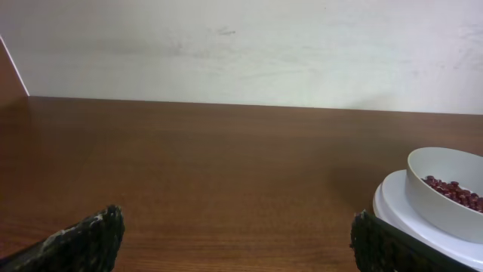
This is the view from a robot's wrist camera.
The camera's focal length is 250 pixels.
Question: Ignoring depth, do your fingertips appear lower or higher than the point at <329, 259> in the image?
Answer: higher

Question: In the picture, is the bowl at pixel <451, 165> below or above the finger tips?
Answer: above

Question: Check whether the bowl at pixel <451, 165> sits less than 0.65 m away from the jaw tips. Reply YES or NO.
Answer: YES

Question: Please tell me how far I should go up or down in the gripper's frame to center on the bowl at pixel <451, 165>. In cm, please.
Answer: down: 10 cm

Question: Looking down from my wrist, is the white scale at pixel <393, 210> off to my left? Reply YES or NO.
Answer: NO

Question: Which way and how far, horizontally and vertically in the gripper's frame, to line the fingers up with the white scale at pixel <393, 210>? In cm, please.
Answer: right: 18 cm; down: 13 cm

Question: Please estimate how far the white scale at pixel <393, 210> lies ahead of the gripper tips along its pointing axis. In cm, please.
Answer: 14 cm

